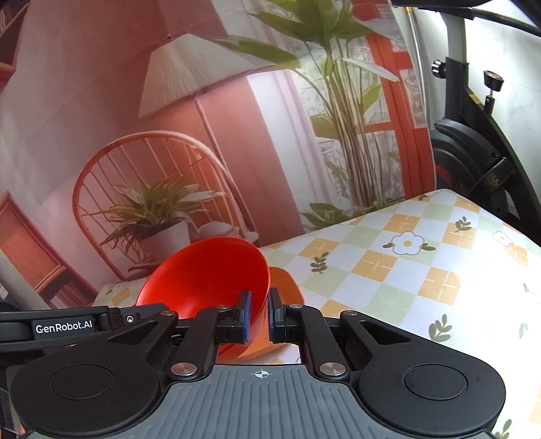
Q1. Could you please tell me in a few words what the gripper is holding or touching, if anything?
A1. A red bowl-like object

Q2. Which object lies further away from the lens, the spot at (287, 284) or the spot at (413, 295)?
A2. the spot at (287, 284)

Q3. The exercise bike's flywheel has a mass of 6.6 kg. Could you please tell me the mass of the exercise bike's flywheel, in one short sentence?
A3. The flywheel's mass is 6.6 kg.

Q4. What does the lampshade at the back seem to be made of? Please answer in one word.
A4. Fabric

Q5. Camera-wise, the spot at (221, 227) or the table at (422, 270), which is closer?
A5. the table at (422, 270)

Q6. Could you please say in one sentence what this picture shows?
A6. A black robotic gripper holds a red, rounded item by an orange one over a table with a checkered floral cloth, with plants, a lamp, a rounded chair back and an exercise bike behind.

